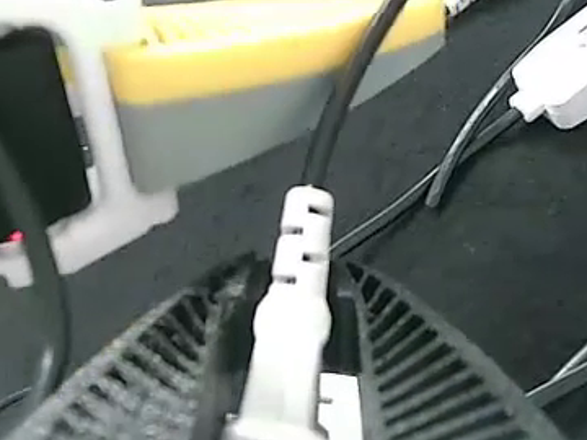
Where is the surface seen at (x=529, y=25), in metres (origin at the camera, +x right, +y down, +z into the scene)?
(0.091, -0.075, 0.278)

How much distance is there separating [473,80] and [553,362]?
4.48 inches

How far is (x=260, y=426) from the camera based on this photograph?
104 mm

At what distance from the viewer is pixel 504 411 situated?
0.298ft

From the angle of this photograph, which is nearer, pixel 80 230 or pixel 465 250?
pixel 80 230

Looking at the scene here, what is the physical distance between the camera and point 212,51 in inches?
4.10

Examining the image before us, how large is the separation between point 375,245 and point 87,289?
111 millimetres

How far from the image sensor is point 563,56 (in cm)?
24.4

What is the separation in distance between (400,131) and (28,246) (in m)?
0.18

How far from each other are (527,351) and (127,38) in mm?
149

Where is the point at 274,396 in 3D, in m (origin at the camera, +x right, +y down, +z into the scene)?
(-0.003, 0.025, 0.107)

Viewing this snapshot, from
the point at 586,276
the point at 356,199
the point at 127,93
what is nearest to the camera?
the point at 127,93

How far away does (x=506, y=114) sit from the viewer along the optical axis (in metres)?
0.25

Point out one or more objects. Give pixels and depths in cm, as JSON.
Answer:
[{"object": "white two-prong plug", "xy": [291, 328], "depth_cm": 11.2}]

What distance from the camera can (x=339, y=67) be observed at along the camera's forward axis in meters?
0.12

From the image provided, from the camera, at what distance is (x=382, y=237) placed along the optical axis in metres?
0.25

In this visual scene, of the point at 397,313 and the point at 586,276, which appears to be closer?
the point at 397,313

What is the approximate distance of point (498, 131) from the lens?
0.25 m
